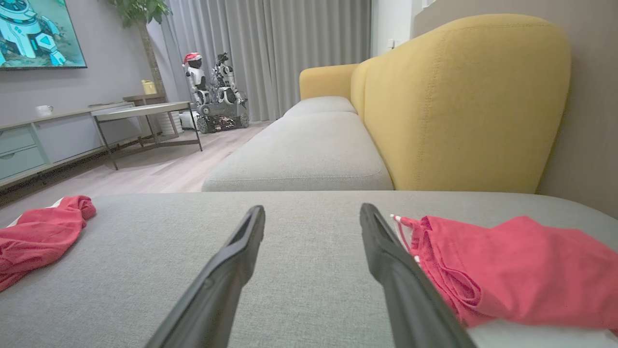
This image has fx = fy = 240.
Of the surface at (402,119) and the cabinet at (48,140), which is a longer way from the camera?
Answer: The cabinet at (48,140).
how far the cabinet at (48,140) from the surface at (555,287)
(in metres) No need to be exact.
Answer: 2.8 m.
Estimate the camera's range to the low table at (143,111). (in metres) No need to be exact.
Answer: 1.9 m.
